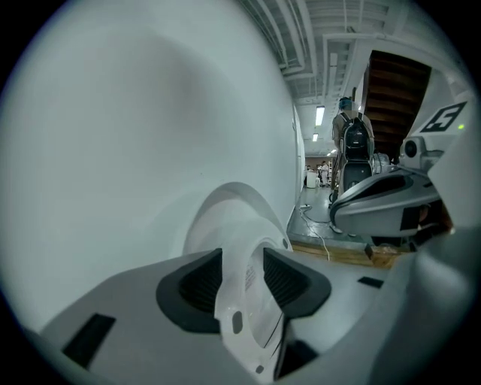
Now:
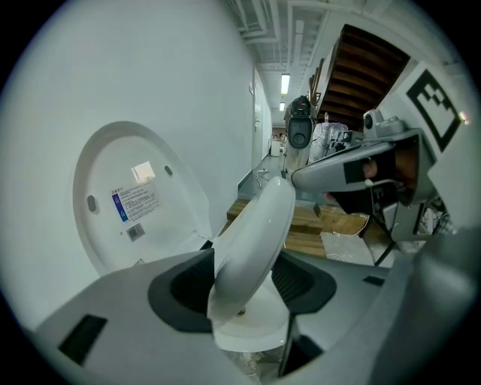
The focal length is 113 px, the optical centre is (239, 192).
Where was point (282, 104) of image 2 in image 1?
[315, 135]
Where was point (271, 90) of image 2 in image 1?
[306, 122]
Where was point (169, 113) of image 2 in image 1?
[252, 162]
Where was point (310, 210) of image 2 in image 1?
[362, 251]
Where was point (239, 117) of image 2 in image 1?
[288, 155]
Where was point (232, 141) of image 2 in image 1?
[285, 181]
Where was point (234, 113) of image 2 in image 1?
[286, 152]
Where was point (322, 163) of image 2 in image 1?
moved
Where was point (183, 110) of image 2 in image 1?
[260, 158]
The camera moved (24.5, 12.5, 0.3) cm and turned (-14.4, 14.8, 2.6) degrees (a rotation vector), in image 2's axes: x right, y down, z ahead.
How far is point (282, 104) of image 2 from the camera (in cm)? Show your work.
Same point in image 1: (315, 135)
Lens distortion: too large to triangulate
Depth by eye ~ 374.2 cm
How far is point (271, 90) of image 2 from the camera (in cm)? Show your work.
Same point in image 1: (306, 122)
Lens distortion: too large to triangulate
Depth by eye ~ 268.8 cm
